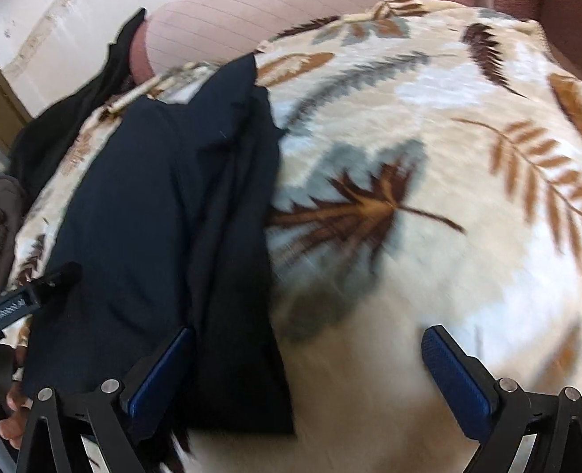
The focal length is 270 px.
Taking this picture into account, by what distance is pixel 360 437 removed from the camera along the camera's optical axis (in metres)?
0.091

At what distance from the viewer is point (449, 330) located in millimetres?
103

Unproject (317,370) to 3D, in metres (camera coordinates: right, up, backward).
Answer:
(0.012, -0.063, -0.117)

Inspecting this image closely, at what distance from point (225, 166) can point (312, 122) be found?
0.351 feet

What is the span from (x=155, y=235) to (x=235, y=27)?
502 millimetres

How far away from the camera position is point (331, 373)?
0.375 ft

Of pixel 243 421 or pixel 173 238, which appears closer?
pixel 243 421

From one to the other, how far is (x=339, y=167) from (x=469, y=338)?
144mm

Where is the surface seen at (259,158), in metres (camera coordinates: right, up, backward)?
(-0.023, 0.055, -0.187)

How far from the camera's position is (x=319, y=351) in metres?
0.123

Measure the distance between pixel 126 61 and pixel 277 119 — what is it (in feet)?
1.952

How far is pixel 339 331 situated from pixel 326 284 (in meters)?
0.028

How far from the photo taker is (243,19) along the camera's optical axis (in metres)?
0.413

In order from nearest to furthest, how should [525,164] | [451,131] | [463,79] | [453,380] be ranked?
[453,380]
[525,164]
[451,131]
[463,79]

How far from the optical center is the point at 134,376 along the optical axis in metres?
0.069

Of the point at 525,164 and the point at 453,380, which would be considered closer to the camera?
the point at 453,380

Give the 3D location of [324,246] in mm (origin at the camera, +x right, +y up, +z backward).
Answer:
(19, -6, -158)

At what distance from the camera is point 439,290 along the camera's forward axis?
4.56 inches

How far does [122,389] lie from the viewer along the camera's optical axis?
0.061 m

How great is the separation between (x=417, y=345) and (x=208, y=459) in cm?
11.9

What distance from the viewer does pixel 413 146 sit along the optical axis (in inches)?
7.09

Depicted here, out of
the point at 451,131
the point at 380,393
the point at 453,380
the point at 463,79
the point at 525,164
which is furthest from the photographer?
the point at 463,79

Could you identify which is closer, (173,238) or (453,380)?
(453,380)
